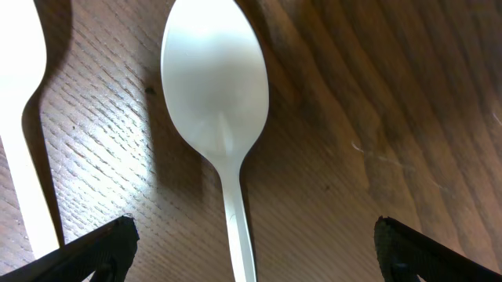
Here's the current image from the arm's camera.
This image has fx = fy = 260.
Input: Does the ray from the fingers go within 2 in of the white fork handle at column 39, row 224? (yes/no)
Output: no
